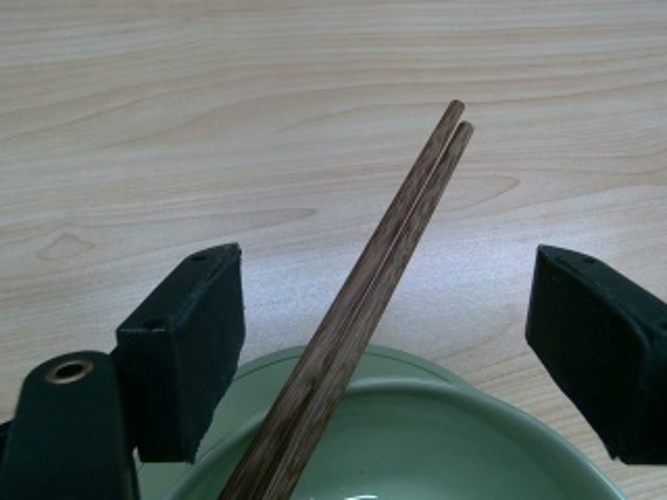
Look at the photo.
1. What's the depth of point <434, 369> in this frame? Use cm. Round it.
In camera coordinates, point <434, 369> has a depth of 17cm.
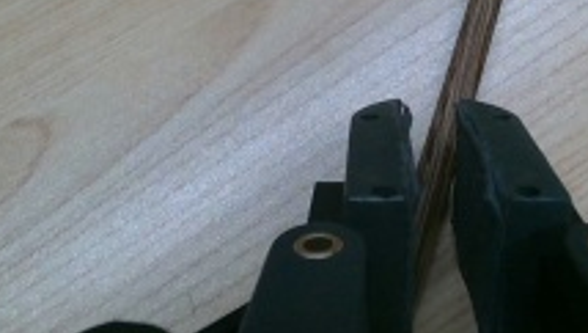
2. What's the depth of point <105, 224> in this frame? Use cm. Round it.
In camera coordinates, point <105, 224> has a depth of 12cm.
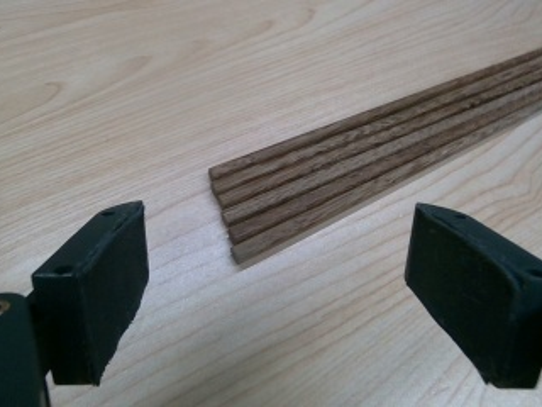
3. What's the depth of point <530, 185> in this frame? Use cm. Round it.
In camera coordinates, point <530, 185> has a depth of 19cm.
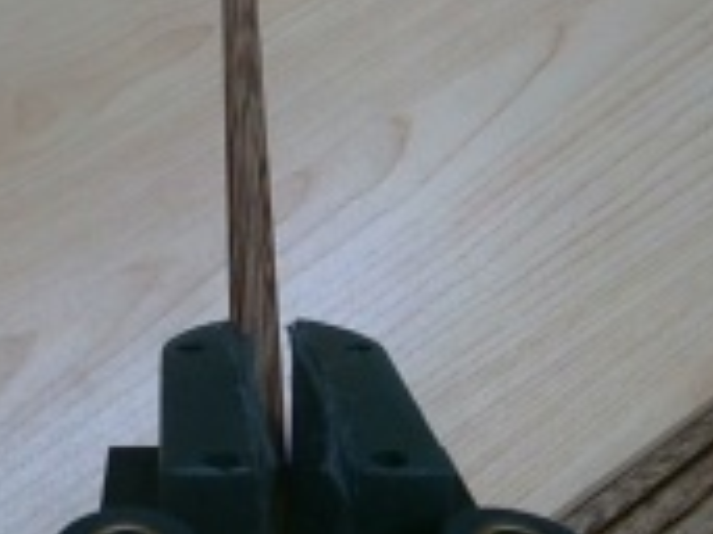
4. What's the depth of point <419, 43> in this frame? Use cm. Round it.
In camera coordinates, point <419, 43> has a depth of 27cm.
